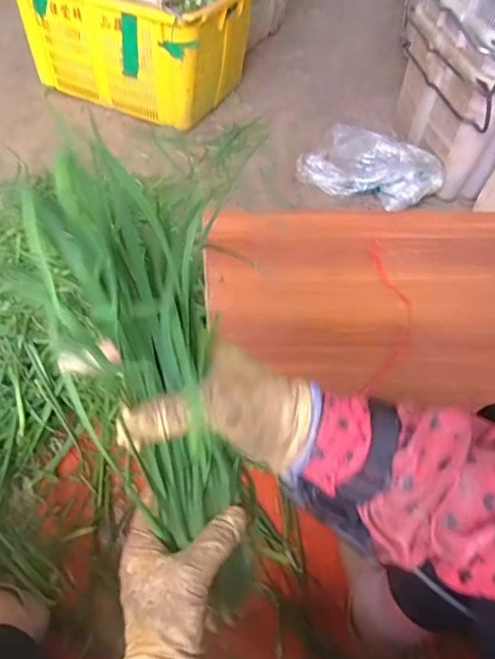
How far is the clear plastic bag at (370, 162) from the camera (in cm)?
127.4
